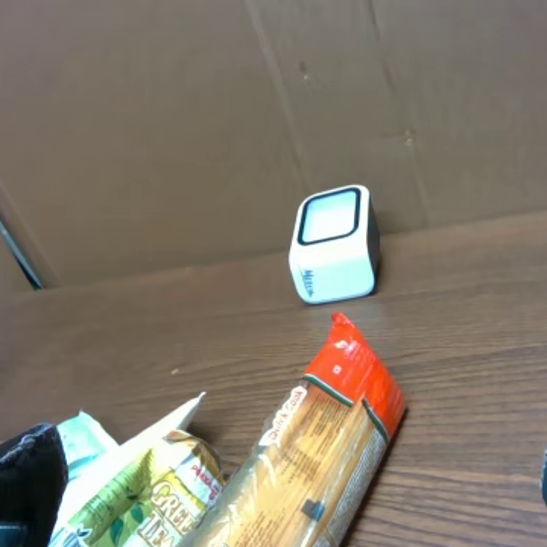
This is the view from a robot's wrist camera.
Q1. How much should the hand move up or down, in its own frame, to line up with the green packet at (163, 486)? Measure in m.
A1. 0.190 down

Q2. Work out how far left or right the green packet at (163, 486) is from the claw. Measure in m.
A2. 0.092 to the left

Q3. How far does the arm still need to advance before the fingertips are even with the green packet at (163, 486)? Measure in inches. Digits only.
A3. 6.3

